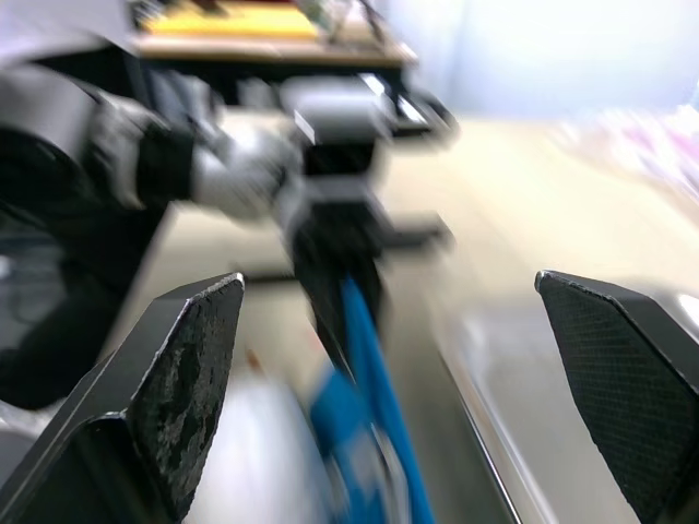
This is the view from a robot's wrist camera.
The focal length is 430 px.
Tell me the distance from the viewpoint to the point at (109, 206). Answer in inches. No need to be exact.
Approximately 11 in.

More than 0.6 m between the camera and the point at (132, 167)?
No.

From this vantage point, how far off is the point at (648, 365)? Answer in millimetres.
Approximately 65 mm.

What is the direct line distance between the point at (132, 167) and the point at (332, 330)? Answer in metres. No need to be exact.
Approximately 0.18 m.

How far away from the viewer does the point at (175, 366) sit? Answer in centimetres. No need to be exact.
Approximately 6 cm.

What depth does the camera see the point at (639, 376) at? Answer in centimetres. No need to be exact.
Approximately 7 cm.

